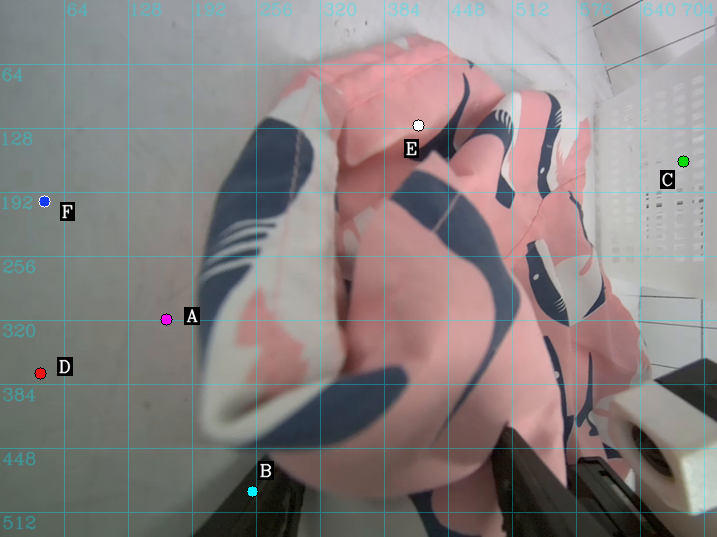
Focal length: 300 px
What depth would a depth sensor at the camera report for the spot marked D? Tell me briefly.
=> The depth is 6.7 cm.
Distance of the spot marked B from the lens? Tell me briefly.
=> Maybe 7.0 cm.
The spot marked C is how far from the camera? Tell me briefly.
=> Estimated at 27.5 cm.
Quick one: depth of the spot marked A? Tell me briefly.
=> That's 8.0 cm.
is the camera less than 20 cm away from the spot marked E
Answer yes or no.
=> yes
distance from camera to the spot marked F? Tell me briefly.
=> It's roughly 6.6 cm from the lens.
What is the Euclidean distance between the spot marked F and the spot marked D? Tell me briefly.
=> About 3.3 cm, straight-line.
